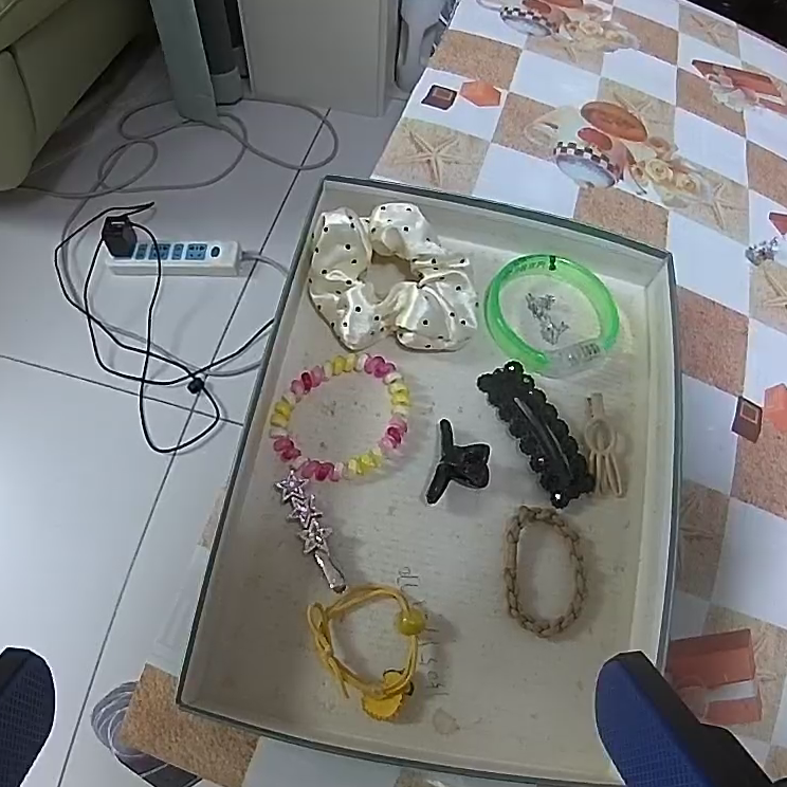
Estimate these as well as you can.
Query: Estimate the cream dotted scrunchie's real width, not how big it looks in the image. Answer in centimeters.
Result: 8.6 cm wide.
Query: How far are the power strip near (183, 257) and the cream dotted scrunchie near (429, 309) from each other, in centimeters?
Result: Best guess: 79.9 cm.
